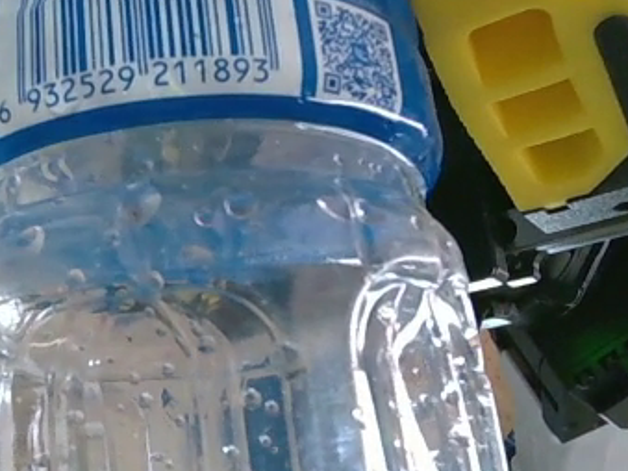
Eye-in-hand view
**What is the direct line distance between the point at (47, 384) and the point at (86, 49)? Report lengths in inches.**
Roughly 1.2 in.

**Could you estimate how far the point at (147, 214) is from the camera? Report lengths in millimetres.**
Roughly 64 mm.

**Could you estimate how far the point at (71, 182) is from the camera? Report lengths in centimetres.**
Roughly 6.6 cm.

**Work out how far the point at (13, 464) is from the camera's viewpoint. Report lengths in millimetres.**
Roughly 61 mm.

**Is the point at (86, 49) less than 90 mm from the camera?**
Yes.

